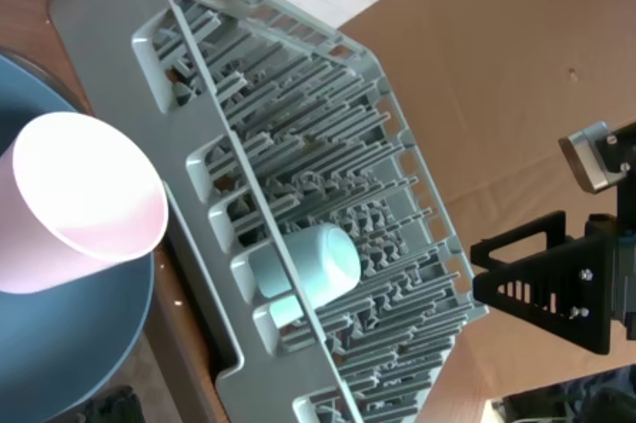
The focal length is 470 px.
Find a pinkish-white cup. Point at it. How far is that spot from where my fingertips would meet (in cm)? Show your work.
Where the fingertips would meet: at (356, 412), depth: about 9.5 cm
Pinkish-white cup: at (80, 220), depth: about 23.0 cm
Ahead = object depth - fingertip depth = 23.0 - 9.5 = 13.5 cm
Right of the fingertips: about -14.0 cm
Down from the fingertips: about -4.8 cm
Straight-line distance = sqrt(ahead^2 + right^2 + down^2) = sqrt(13.5^2 + (-14.0)^2 + (-4.8)^2) = 20.0 cm
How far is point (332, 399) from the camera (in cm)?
32.1
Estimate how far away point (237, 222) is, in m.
0.331
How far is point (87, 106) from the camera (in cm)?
34.2
